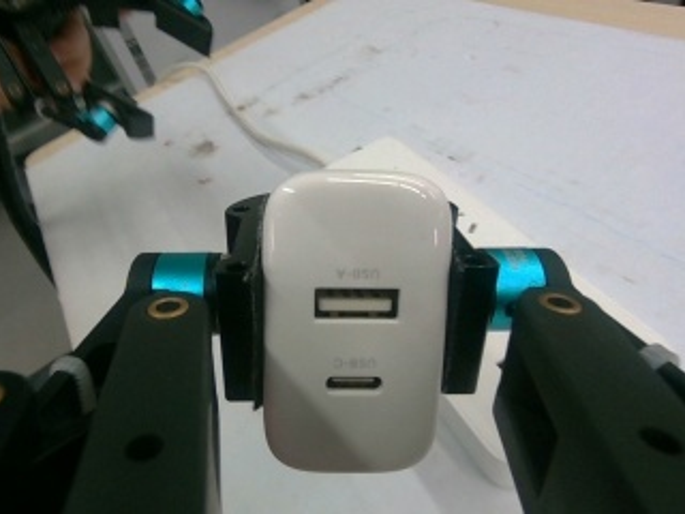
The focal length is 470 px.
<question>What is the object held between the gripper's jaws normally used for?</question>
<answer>It is used to supply power for charging devices such as phones.</answer>
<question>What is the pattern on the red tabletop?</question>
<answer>The tabletop is white, not red.</answer>
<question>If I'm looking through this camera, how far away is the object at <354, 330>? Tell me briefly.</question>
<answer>The camera is 88 mm from the object at <354, 330>.</answer>
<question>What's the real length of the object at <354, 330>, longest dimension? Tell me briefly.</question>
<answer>59 mm.</answer>
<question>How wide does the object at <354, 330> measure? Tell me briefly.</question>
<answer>I'd say 34 mm.</answer>
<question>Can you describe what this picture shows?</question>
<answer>A black gripper with bright blue parts holds a white USB charger over a white, slightly stained table, with a white cable and another black gripper in the background.</answer>
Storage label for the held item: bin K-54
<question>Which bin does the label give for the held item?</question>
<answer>Bin K-54</answer>
